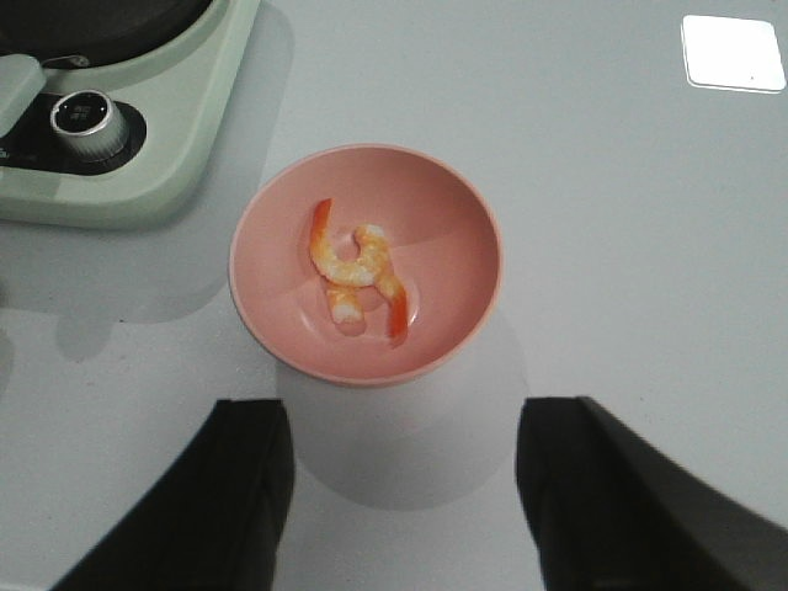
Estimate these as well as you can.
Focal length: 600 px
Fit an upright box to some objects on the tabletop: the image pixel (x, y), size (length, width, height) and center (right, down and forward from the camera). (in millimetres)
pink bowl: [443, 237]; [130, 118, 59]; [-14, -13, 328] mm

